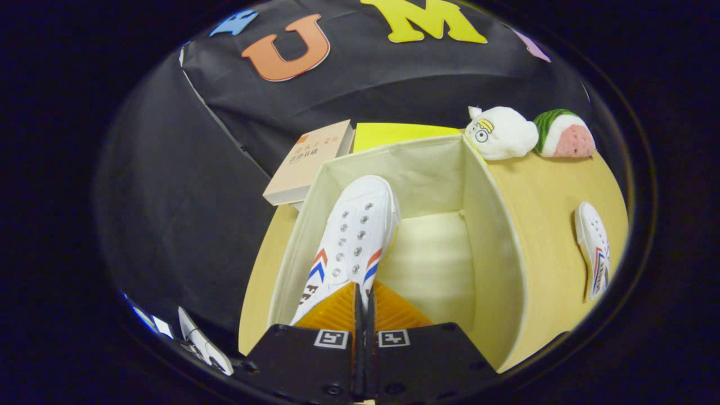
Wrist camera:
(1) From this vantage point, how far off is point (341, 280) (cm)? Answer in JSON.
Solution: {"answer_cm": 13.2}
(2) Report the depth value at point (265, 286). Report lengths in cm. Answer in JSON.
Solution: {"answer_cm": 30.4}
(3) how far is it point (341, 280) to point (484, 242)
Report lengths in cm. Answer in JSON.
Solution: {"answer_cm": 16.1}
(4) how much farther is point (357, 158) compared to point (348, 333)
Report lengths in cm. Answer in JSON.
Solution: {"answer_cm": 16.3}
(5) Guess how far point (484, 242) is from the lens. Report lengths in cm. Answer in JSON.
Solution: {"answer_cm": 17.1}
(6) What's the range from the camera to point (371, 142) (cm)? Answer in JSON.
Solution: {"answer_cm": 34.8}
(7) Does the gap between the lens and point (390, 136) exceed 20 cm? Answer in JSON.
Solution: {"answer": true}
